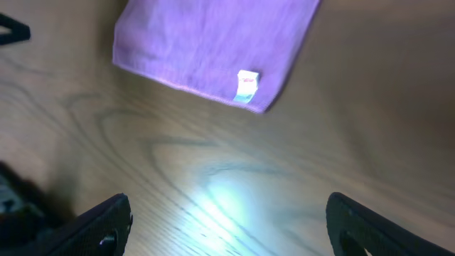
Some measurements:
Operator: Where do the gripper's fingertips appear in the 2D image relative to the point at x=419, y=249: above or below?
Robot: In the 2D image, the gripper's fingertips are above the point at x=419, y=249.
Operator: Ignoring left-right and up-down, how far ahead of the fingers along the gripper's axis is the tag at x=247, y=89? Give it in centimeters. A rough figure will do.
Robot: 18 centimeters in the pointing direction.
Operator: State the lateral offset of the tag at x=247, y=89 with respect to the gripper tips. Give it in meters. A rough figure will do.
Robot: 0.02 meters right, more or less.
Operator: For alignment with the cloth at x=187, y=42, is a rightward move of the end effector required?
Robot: nope
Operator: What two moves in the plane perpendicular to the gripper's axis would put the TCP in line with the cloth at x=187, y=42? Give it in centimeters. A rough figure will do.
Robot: Move 5 centimeters left and 5 centimeters up.
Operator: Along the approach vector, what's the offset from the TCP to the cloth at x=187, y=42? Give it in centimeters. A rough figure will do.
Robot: About 25 centimeters, forward only.
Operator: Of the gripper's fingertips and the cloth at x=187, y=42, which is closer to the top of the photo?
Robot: The cloth at x=187, y=42 is closer to the top edge than the gripper's fingertips.
